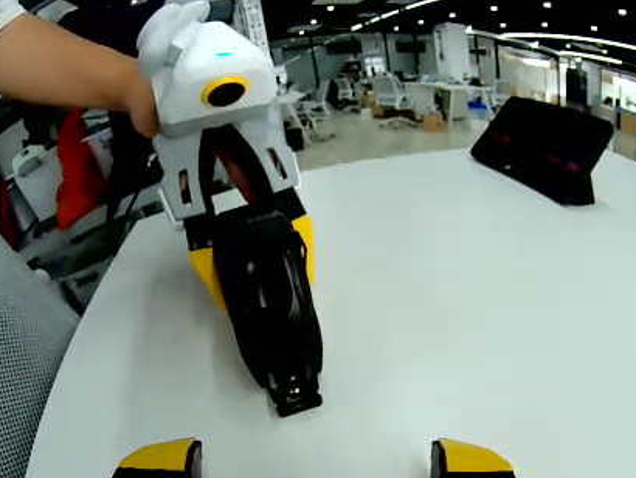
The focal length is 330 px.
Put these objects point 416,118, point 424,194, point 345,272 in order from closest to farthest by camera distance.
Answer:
point 345,272 → point 424,194 → point 416,118

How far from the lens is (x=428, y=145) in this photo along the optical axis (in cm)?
333.7

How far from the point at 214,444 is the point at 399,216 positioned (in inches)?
10.82

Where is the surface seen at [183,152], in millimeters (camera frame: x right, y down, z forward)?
(-90, -61, 206)

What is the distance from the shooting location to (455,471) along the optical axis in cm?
7.4

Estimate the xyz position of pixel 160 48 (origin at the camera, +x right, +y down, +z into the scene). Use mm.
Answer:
(-91, -115, 154)

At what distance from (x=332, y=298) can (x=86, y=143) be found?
1.175m

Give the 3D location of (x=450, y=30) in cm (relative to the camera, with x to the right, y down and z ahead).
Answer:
(223.0, -365.9, 447.4)

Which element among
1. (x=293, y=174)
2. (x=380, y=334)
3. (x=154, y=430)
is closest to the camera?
(x=154, y=430)

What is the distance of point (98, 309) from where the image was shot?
0.265 m

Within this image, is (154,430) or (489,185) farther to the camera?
(489,185)

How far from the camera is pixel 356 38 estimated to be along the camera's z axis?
495.8 cm

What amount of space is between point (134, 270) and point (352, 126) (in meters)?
4.561

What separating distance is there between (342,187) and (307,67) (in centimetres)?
556.2

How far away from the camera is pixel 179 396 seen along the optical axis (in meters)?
0.167

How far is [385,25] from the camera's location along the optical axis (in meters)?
4.826

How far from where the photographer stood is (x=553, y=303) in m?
0.190

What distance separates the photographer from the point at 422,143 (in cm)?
337.6

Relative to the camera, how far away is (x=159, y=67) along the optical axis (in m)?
0.164

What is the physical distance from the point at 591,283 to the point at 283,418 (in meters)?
0.258

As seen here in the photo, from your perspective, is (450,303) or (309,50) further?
(309,50)

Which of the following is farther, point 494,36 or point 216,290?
point 494,36

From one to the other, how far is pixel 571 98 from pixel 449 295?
6.094 meters
